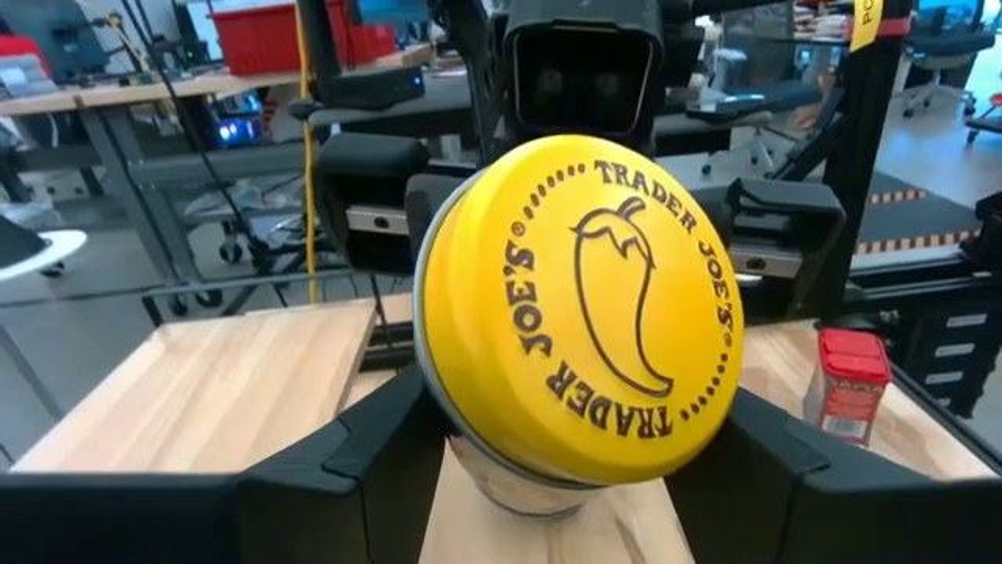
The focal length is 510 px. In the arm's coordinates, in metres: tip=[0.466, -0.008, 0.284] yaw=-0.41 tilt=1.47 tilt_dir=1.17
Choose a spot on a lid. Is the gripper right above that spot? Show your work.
Lid: pixel (578, 307)
Going straight down, the gripper lands: below the picture
Error right in the picture ≈ 0.003 m
Error up in the picture ≈ -0.030 m, ignoring height (the point only appears above the landing spot because of the viewpoint)
Picture right, in the arm's axes = (cos(yaw), sin(yaw)) = (cos(-0.41), sin(-0.41)) = (0.917, -0.399)
Picture up, in the arm's axes = (-sin(yaw), cos(yaw)) = (0.399, 0.917)
Move = error right · picture right + error up · picture up = 0.003 · (0.917, -0.399) + (-0.030) · (0.399, 0.917) = (-0.009, -0.029) m
New position = tip + move = (0.466, -0.008) + (-0.009, -0.029) = (0.457, -0.037) m
Length of the move = √((-0.009)² + (-0.029)²) = 0.030 m
Lined up (within 0.02 m)? 0.030 ≥ 0.02, so no
